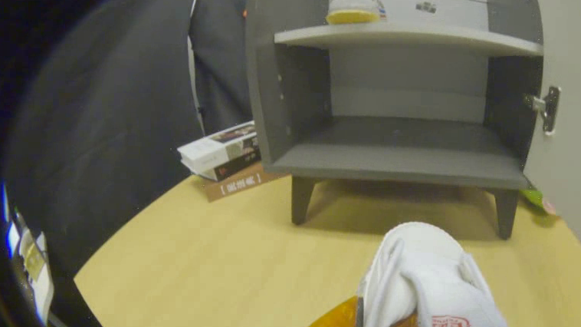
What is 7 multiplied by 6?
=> 42
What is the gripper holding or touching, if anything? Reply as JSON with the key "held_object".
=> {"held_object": "white shoe"}
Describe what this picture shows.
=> A small grey cabinet with an open door stands on a light wooden table, with a white shoe in the foreground and another shoe on the cabinet's upper shelf.
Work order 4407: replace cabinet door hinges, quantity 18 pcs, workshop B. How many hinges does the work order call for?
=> The work order calls for 18 pcs.
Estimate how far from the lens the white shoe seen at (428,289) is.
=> 9.5 centimeters
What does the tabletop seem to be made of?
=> Light-coloured wood
